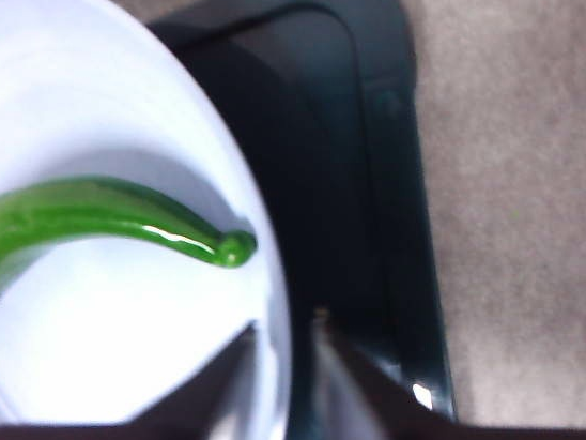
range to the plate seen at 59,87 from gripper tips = 118 mm.
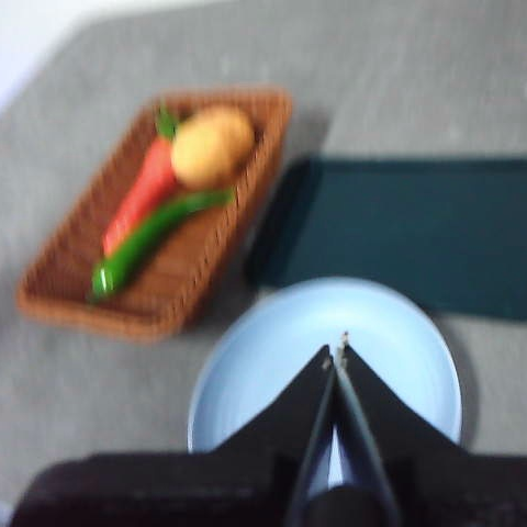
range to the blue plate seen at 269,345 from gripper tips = 297 mm.
